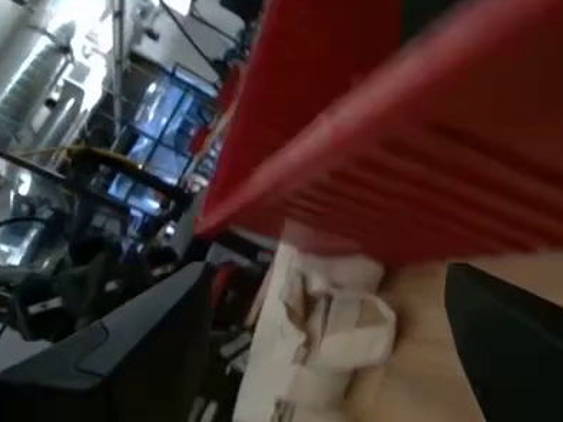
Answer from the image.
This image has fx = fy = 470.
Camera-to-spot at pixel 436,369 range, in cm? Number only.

37.5

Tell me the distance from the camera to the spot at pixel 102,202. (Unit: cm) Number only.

107.3

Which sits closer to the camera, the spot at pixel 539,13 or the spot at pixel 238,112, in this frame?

spot at pixel 539,13

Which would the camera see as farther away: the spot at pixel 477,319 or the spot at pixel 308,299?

spot at pixel 308,299

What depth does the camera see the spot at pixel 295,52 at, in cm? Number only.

61.1

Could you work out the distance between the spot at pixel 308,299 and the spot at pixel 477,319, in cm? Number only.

45.5

